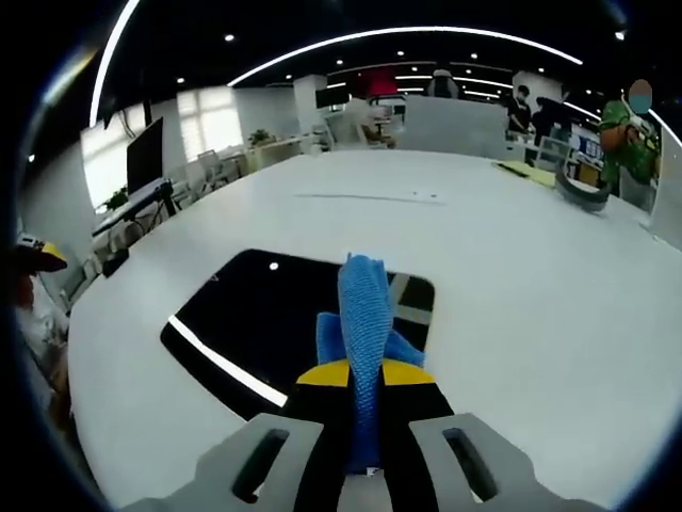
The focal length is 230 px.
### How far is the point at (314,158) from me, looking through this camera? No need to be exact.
Depth: 85 cm.

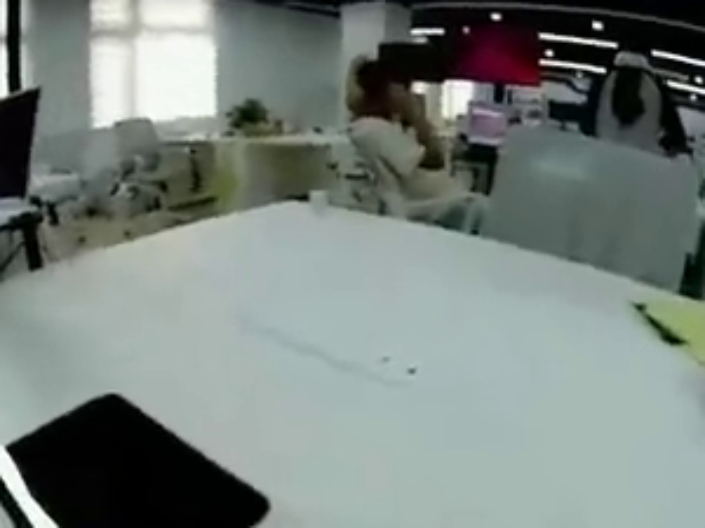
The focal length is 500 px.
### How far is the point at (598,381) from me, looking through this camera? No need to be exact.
Depth: 50 cm.

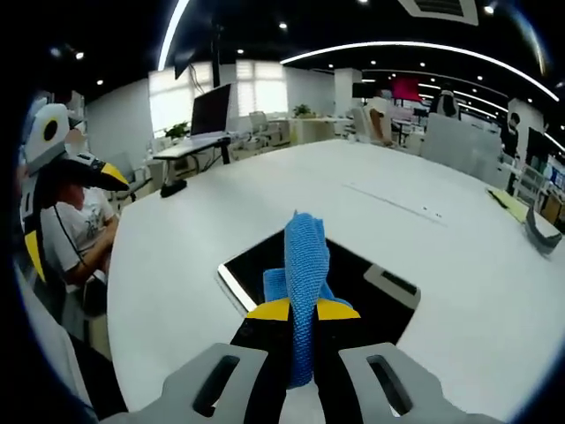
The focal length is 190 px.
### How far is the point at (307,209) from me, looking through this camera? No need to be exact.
Depth: 37 cm.

